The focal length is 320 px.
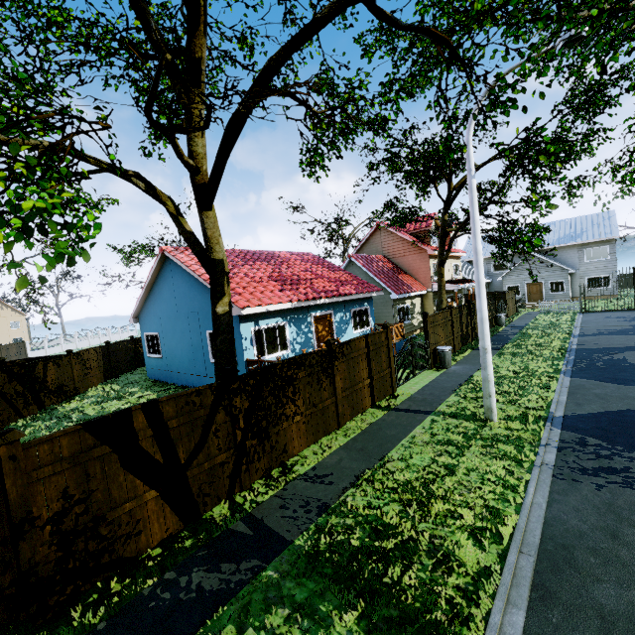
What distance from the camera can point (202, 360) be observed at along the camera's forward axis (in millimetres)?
14539

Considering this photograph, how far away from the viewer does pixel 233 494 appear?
6523 millimetres

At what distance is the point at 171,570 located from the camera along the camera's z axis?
4922 millimetres

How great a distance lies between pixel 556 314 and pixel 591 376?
789 inches

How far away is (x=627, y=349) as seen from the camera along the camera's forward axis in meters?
14.5

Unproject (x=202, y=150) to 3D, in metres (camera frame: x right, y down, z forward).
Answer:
(-2.58, -3.76, 7.14)

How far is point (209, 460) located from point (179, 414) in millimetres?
1163

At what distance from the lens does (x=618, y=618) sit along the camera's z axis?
12.0 ft

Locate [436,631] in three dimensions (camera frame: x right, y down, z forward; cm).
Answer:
(139, 368, 372)

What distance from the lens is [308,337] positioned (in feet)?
50.0

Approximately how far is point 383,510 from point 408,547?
86 centimetres

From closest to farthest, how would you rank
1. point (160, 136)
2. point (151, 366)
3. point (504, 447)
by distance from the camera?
point (504, 447), point (160, 136), point (151, 366)

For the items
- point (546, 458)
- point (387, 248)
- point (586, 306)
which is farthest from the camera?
point (586, 306)

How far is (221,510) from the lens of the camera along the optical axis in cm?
618

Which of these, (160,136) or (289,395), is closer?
(289,395)

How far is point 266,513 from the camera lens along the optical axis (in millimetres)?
5969

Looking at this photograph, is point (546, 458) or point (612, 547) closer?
point (612, 547)

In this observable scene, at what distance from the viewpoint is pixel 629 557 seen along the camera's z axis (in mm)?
4383

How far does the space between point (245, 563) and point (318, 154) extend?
956 centimetres

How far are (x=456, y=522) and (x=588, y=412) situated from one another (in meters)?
6.43

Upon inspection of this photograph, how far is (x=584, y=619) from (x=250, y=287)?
12.5m

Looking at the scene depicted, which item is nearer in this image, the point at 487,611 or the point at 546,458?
the point at 487,611

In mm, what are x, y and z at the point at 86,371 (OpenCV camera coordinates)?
(-12919, 3028, 17781)
